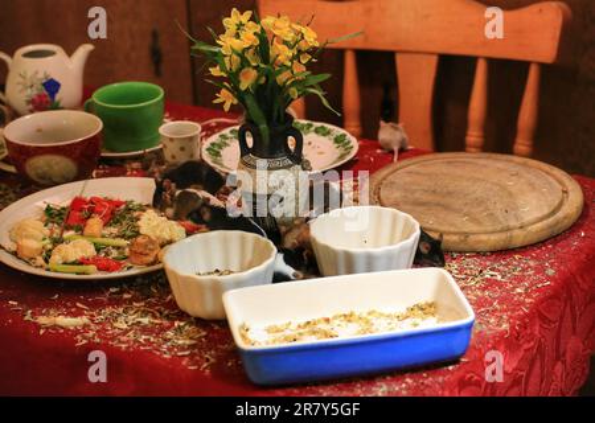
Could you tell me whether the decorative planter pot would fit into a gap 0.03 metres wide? no
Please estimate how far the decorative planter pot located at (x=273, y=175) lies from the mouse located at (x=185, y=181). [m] My estimate is 0.14 metres.
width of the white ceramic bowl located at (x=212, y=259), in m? It's about 0.10 metres across.
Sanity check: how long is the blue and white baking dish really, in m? It comes to about 0.21 metres.
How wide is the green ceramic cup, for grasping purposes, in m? Maybe 0.09 metres.
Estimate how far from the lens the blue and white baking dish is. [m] Roughly 1.07 metres from the viewpoint.
